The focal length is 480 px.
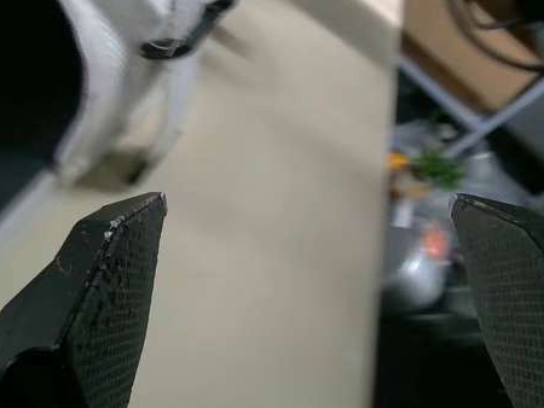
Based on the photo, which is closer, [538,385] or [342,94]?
[538,385]

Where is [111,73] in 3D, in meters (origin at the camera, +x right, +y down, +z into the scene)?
(-0.043, -0.035, 0.125)

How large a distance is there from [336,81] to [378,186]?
0.079 meters

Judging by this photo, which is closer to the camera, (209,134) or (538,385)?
(538,385)

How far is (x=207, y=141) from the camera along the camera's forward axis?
21.8cm

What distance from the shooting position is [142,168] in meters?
0.190

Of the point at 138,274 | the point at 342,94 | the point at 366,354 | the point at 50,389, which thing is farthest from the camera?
the point at 342,94

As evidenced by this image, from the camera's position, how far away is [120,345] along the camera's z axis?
0.076 meters

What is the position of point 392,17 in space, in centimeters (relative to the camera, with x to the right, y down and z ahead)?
(10.7, -16.5, 41.2)

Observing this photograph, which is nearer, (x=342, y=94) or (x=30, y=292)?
(x=30, y=292)

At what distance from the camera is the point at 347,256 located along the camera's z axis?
0.237 meters

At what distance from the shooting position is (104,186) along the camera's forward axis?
17.5 centimetres

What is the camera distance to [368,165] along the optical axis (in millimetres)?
288

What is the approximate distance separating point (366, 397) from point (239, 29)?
0.679 feet

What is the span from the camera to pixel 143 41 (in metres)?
0.131

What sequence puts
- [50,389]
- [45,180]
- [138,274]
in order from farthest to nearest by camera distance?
[45,180] → [138,274] → [50,389]

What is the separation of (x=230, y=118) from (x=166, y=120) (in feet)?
0.176

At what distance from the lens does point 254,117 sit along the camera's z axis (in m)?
0.248

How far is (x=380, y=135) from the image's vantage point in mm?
311

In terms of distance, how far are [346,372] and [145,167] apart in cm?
11.7

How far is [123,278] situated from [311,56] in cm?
26.3

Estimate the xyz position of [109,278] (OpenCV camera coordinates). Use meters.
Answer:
(-0.024, 0.011, 0.070)

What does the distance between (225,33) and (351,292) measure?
159mm
